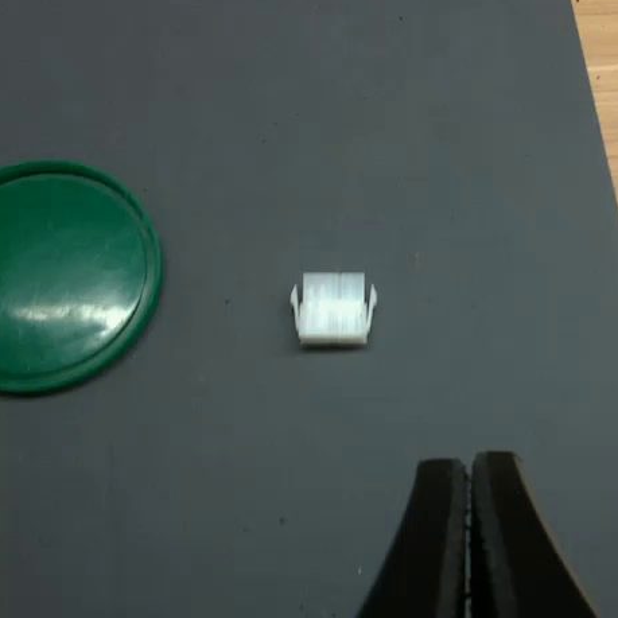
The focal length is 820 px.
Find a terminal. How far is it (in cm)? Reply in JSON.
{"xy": [334, 309], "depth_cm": 29.6}
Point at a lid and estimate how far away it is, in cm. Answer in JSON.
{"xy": [65, 275], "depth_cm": 29.7}
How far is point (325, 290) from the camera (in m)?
0.297
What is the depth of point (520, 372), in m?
0.304
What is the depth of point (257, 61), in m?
0.343
